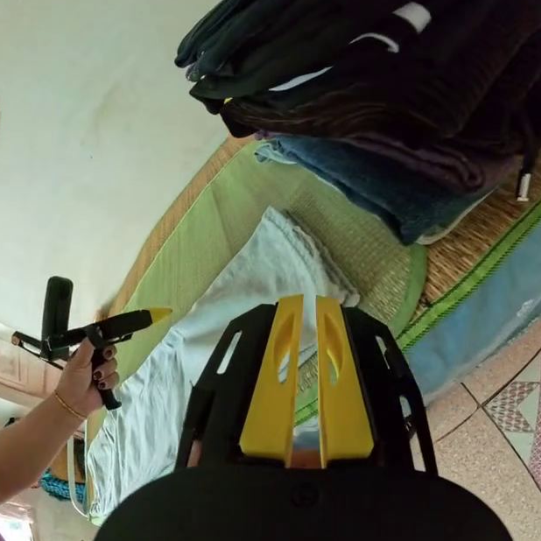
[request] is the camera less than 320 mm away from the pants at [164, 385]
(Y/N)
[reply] N.
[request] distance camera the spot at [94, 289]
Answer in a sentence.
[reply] From the lens, the spot at [94, 289] is about 1292 mm away.
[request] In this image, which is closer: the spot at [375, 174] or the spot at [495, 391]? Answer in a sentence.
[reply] Comparing the spot at [375, 174] with the spot at [495, 391], the nearer to the camera is the spot at [375, 174].
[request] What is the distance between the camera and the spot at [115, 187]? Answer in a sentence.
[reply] From the lens, the spot at [115, 187] is about 1074 mm away.
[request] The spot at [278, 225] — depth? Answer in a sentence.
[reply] From where the picture was taken, the spot at [278, 225] is about 404 mm away.
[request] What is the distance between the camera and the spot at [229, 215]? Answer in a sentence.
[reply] The distance between the camera and the spot at [229, 215] comes out to 621 mm.
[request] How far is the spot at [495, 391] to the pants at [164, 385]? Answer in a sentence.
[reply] The straight-line distance between the spot at [495, 391] and the pants at [164, 385] is 982 mm.
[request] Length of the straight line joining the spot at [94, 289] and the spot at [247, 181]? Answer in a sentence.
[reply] The 3D distance between the spot at [94, 289] and the spot at [247, 181] comes to 1222 mm.
